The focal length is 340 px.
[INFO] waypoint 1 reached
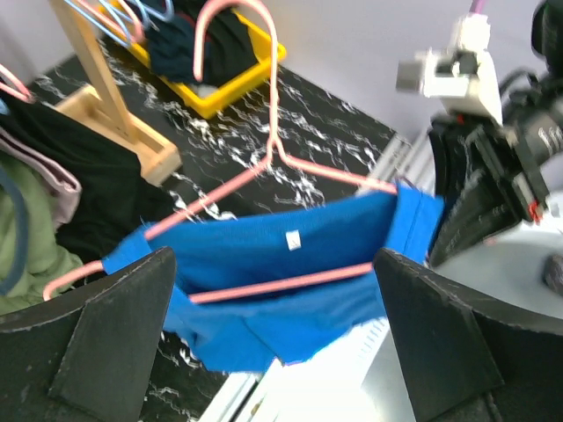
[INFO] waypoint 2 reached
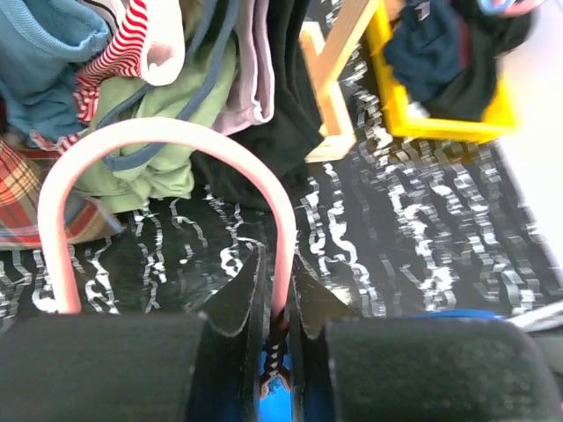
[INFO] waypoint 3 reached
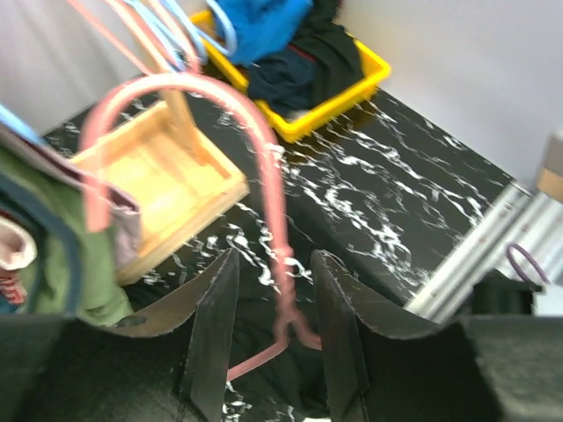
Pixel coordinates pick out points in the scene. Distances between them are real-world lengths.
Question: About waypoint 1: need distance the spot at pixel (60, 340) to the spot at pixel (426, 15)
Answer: 69.1 centimetres

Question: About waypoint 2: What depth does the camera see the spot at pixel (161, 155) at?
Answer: 34.0 centimetres

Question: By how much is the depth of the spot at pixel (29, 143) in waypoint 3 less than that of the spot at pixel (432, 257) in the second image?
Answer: 27.8 centimetres

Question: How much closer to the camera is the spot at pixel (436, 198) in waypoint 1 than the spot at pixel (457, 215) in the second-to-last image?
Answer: 30.6 centimetres

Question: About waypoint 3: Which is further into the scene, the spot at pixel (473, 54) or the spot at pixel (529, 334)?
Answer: the spot at pixel (473, 54)

